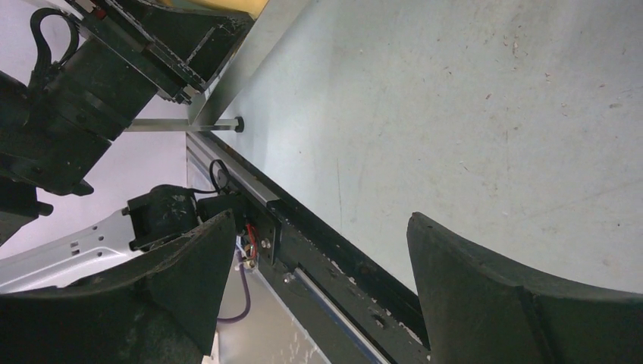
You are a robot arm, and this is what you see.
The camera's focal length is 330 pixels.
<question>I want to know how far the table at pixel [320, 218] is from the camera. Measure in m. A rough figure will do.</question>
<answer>It's 0.36 m away.</answer>
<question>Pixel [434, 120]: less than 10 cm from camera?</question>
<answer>no</answer>
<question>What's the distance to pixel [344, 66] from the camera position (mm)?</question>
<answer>I'd estimate 293 mm.</answer>
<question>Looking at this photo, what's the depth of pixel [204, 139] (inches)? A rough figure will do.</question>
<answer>I'd say 25 in.</answer>
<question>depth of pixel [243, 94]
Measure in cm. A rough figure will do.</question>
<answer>Maybe 47 cm.</answer>
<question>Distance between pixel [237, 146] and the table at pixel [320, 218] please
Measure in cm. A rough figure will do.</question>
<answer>roughly 21 cm</answer>
